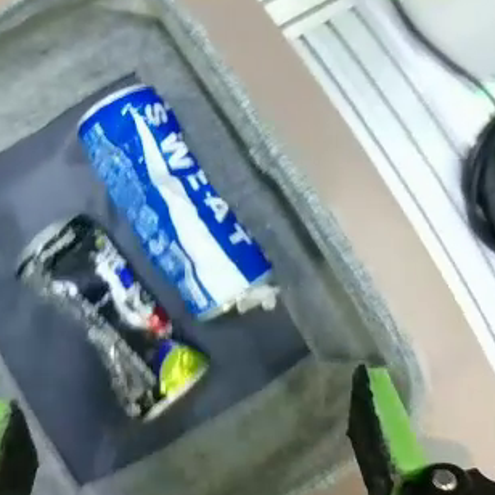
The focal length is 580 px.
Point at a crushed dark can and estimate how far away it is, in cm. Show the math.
Pixel: (74, 267)
Opposite edges: (43, 230), (177, 399)
Apparent size = sqrt((177 - 43)**2 + (399 - 230)**2) = 216 px
Actual size ~ 11.4 cm
Distance from the camera = focal length * actual size / apparent size = 580 * 11.4 / 216 = 30.6 cm
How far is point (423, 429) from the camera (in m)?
0.318
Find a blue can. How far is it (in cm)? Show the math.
Pixel: (196, 243)
Opposite edges: (105, 97), (240, 308)
Apparent size = sqrt((240 - 105)**2 + (308 - 97)**2) = 250 px
Actual size ~ 12.9 cm
Distance from the camera = focal length * actual size / apparent size = 580 * 12.9 / 250 = 29.9 cm
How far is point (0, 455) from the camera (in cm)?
11.3
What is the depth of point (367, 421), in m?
0.123
